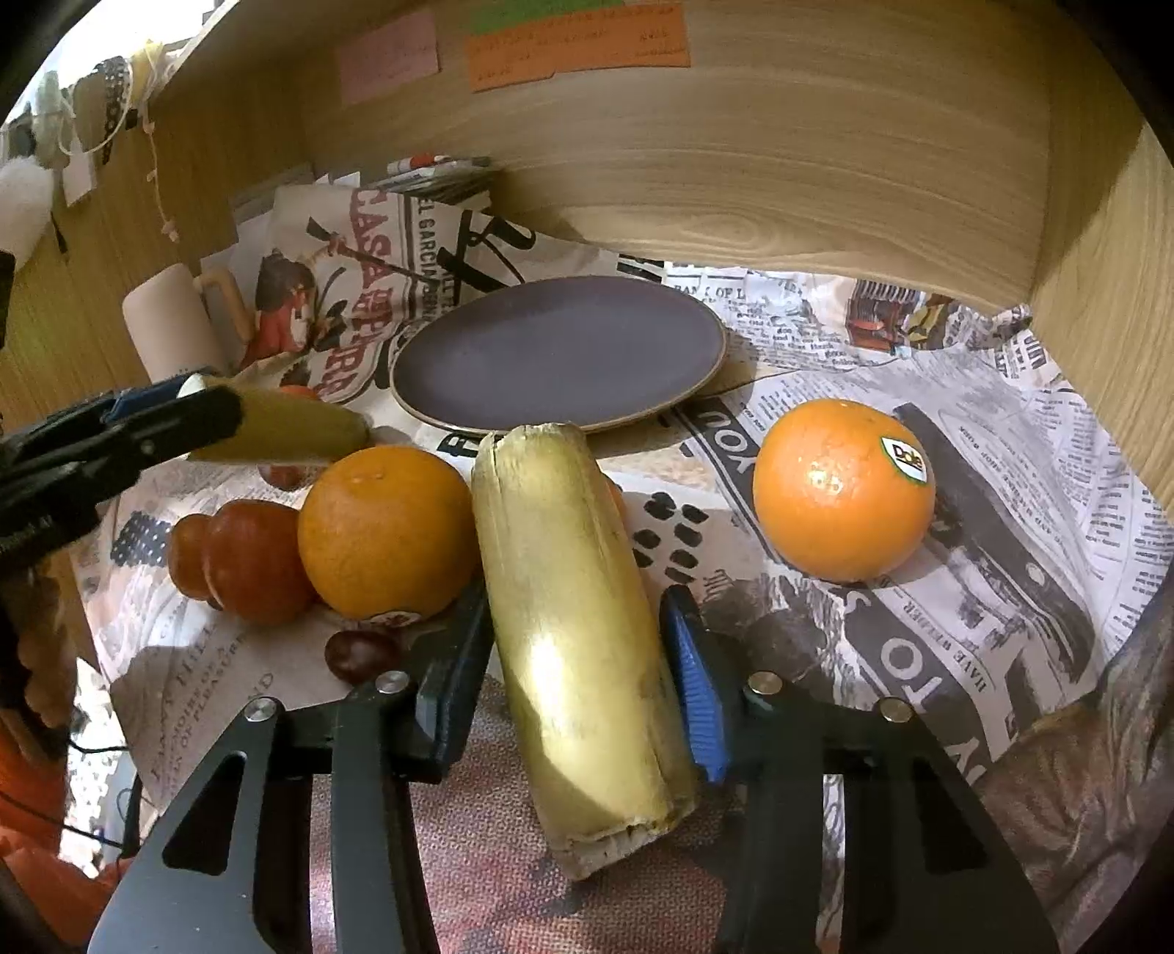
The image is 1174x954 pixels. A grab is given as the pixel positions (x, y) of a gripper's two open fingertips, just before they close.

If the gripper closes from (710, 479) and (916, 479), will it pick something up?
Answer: Yes

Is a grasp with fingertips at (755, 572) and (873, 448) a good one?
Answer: Yes

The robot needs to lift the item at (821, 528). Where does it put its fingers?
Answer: [[728, 459], [946, 556]]

